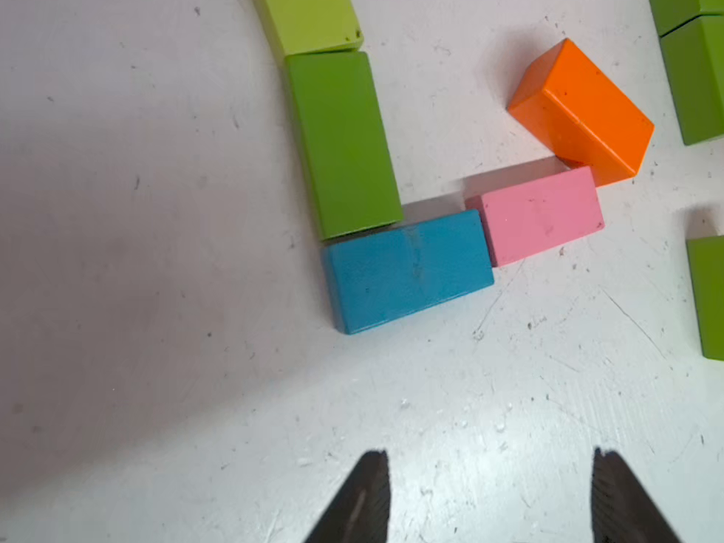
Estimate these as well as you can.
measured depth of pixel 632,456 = 8.7 in
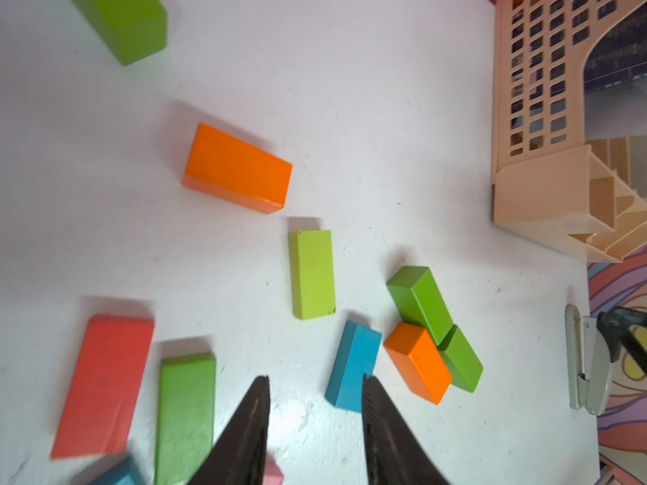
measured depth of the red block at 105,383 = 5.2 in
